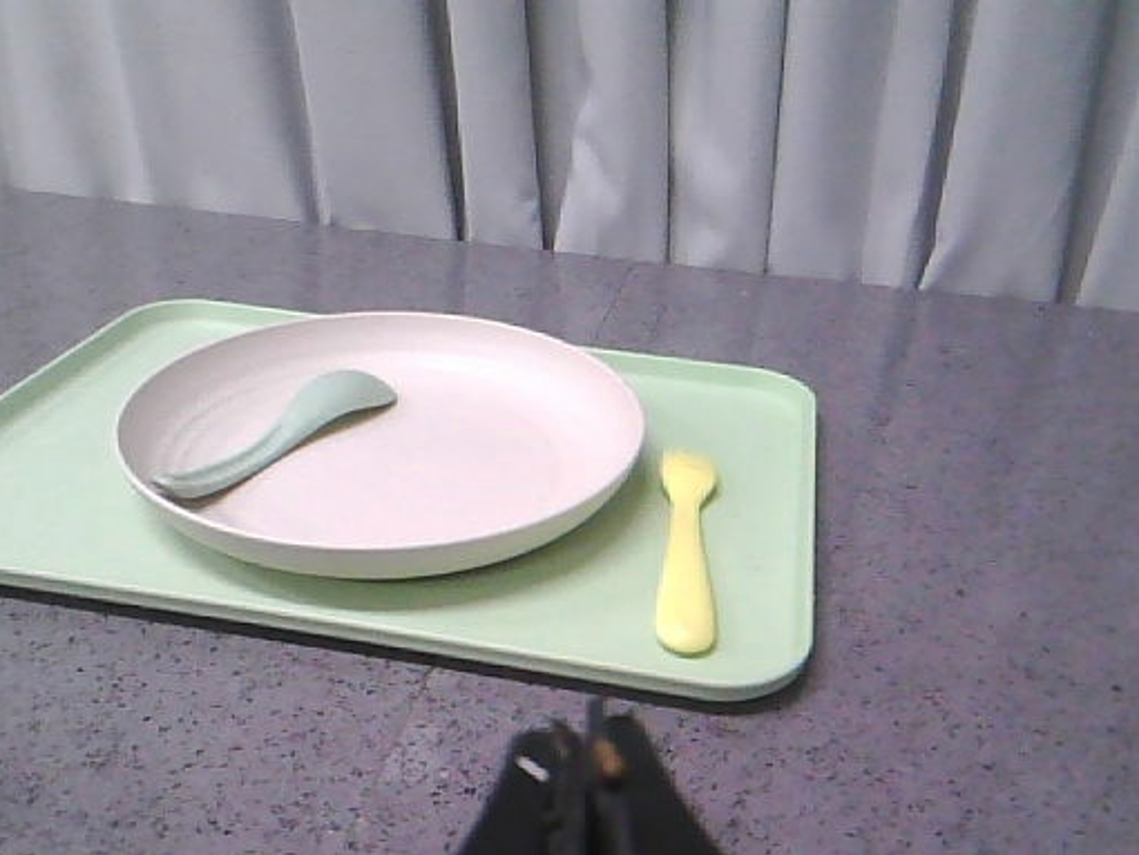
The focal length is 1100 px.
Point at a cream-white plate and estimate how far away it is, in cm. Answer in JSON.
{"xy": [510, 436], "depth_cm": 53.1}
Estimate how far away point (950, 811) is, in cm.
33.7
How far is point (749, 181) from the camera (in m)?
0.74
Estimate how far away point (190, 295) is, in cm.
67.8
